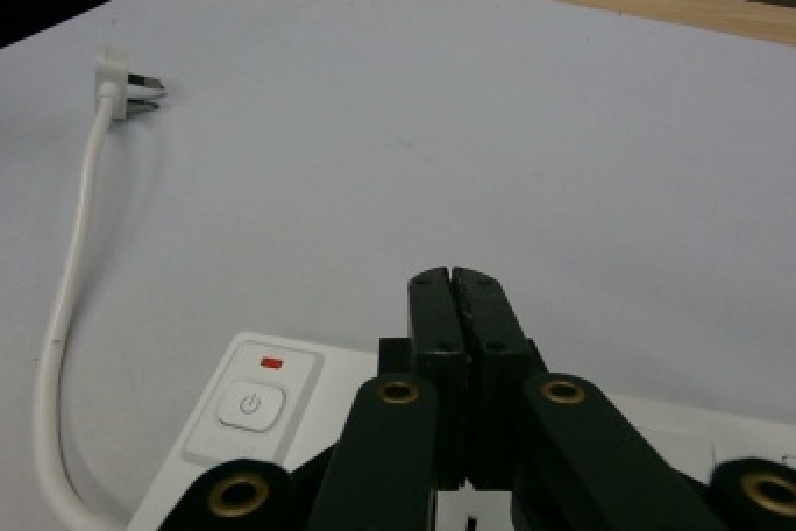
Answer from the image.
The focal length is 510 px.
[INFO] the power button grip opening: 1.1 centimetres
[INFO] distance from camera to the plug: 28.4 centimetres
